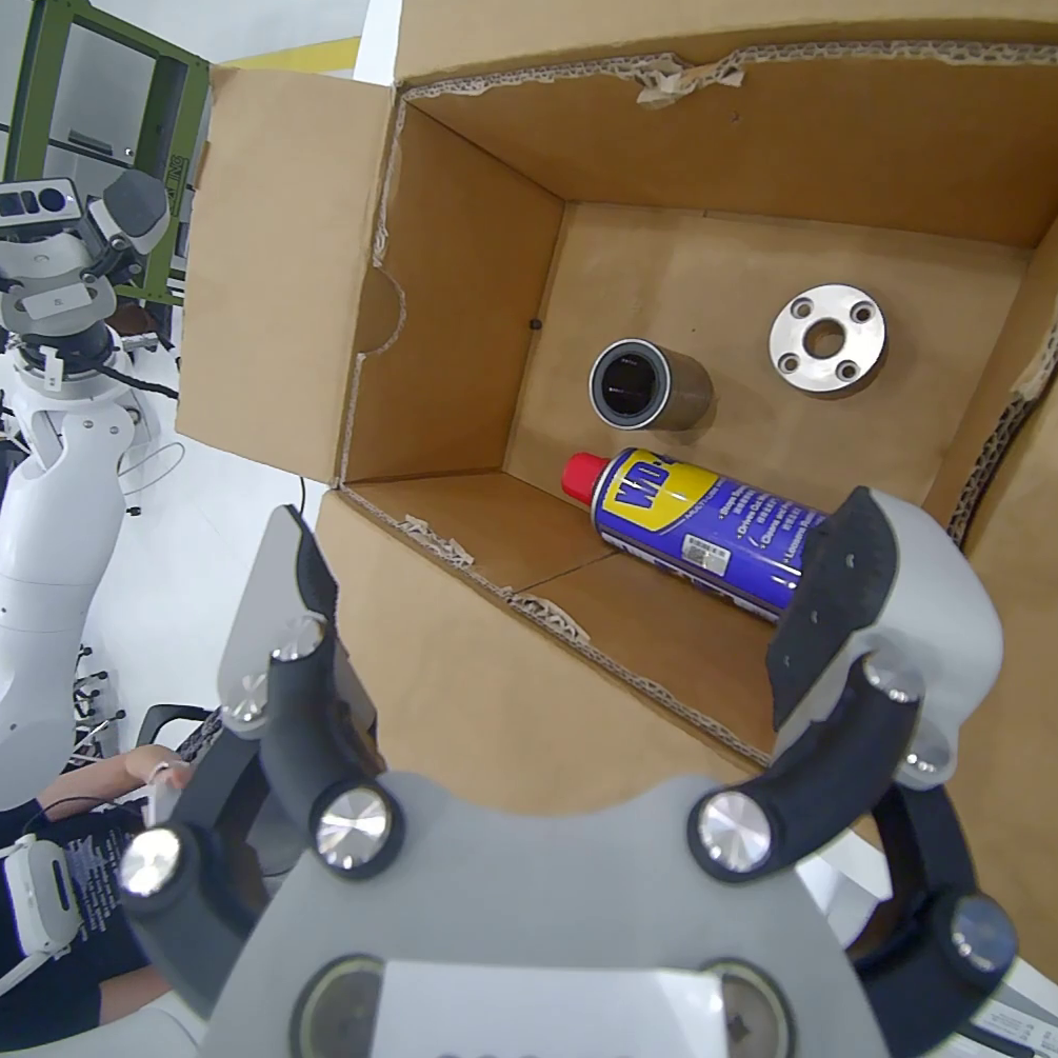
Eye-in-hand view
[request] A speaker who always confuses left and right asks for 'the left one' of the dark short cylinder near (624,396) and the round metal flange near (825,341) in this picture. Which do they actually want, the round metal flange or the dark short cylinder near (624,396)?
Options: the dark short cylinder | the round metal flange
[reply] the round metal flange
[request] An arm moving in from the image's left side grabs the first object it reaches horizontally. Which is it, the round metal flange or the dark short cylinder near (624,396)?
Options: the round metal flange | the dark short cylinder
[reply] the dark short cylinder
